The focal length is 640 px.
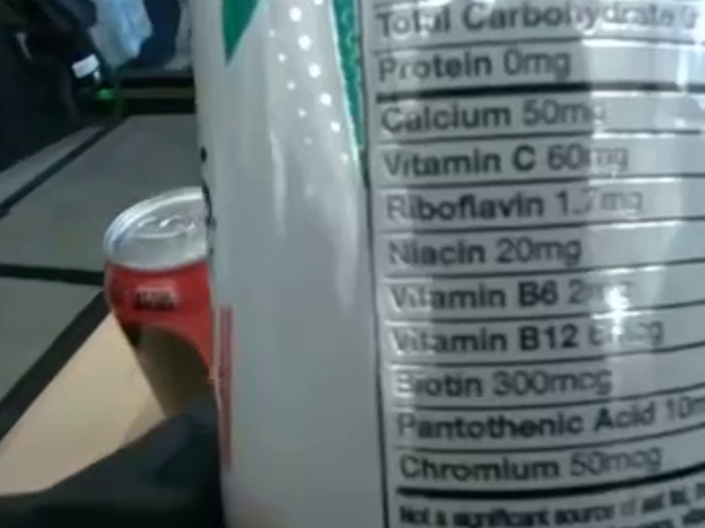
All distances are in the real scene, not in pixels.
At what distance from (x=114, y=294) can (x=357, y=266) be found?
0.678 feet

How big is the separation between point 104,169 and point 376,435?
9.403 ft

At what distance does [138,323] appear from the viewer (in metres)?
0.239

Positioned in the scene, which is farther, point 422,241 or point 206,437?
point 206,437

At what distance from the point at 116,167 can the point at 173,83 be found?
215.4 cm

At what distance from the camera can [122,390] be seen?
1.178ft

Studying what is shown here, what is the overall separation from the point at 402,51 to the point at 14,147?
10.303ft

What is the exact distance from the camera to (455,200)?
0.049m

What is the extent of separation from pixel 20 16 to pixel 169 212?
0.517 m

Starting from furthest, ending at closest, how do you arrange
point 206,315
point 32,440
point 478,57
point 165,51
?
1. point 165,51
2. point 32,440
3. point 206,315
4. point 478,57

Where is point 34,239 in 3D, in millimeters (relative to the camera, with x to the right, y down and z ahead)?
(-1071, -84, 2301)

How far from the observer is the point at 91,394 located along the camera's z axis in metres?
0.360

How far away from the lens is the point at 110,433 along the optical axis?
1.100 ft

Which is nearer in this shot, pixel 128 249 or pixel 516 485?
pixel 516 485

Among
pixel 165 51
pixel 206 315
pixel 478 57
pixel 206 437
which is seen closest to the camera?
pixel 478 57

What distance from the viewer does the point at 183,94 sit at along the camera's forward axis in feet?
2.254

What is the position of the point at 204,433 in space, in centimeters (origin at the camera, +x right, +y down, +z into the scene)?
(-1.6, 1.9, 7.4)

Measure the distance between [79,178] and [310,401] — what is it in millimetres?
2847

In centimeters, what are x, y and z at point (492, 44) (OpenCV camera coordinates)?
(1.1, -1.7, 4.8)

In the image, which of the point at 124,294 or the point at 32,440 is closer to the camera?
the point at 124,294

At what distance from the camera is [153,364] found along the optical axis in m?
0.253

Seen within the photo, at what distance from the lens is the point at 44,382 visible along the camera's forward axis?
0.371 meters

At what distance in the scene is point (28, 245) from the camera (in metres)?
2.267
